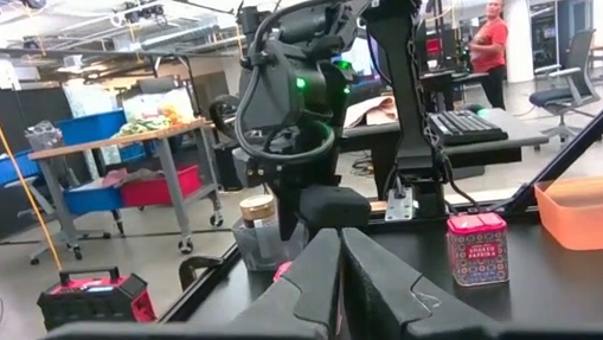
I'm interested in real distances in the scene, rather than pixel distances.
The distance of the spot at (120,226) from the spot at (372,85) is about 3.50 m.
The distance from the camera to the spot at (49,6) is 4.91 m.
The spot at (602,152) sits 3.30 m from the camera.
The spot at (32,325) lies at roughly 2.40 m from the camera.
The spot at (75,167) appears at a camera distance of 3.60 m.
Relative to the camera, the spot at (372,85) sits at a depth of 1.17 m.
